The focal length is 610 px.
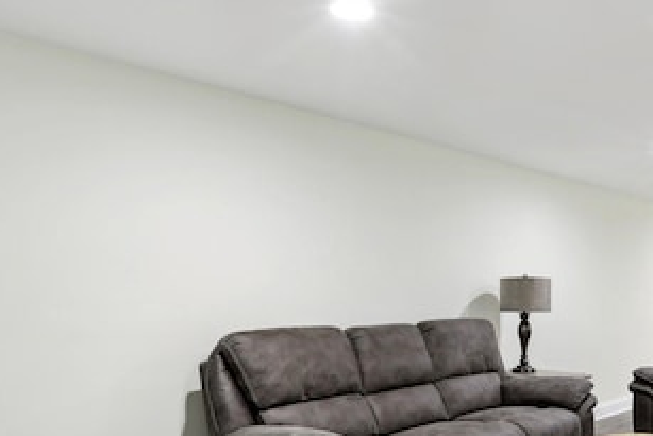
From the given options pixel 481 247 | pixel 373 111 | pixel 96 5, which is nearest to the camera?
pixel 96 5

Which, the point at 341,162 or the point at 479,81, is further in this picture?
the point at 341,162

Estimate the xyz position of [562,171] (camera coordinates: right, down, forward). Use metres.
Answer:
(2.10, -0.42, 5.19)

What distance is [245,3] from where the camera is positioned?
259cm

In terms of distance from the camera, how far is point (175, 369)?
3259mm

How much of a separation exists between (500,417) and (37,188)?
256cm

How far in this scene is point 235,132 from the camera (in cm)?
362

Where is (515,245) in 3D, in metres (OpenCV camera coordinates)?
(1.60, 0.23, 4.96)

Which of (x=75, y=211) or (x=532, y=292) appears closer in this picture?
(x=75, y=211)

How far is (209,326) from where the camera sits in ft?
11.1

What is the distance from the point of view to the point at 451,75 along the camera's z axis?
3156mm

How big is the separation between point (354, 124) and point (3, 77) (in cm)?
186

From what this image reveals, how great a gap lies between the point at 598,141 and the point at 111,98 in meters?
3.04

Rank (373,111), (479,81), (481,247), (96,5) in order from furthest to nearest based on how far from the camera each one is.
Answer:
(481,247) → (373,111) → (479,81) → (96,5)

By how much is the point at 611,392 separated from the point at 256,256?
4135 mm

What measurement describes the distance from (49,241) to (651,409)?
12.4ft

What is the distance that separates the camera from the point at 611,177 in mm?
5361

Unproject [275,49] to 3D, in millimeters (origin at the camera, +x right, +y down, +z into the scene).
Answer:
(-189, -742, 3021)

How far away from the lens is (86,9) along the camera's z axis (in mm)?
2769

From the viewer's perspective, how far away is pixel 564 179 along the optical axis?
5.47m

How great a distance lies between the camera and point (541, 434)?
3.18 m

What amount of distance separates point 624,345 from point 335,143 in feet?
13.1

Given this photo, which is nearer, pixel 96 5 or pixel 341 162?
pixel 96 5
